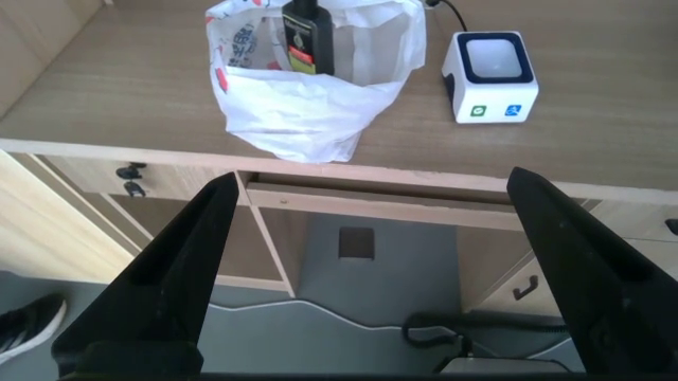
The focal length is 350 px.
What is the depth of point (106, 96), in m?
0.486
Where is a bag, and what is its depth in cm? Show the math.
Position in the image: (300, 114)
Edges: (212, 81), (405, 81)
Size in pixels = 405 - 212 = 193 px
Physical size ~ 21.8 cm
Depth = focal length * physical size / size in pixels = 350 * 21.8 / 193 = 39.5 cm
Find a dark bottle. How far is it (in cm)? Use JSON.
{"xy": [307, 19], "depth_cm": 41.1}
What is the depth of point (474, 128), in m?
0.449
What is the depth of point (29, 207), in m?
0.635
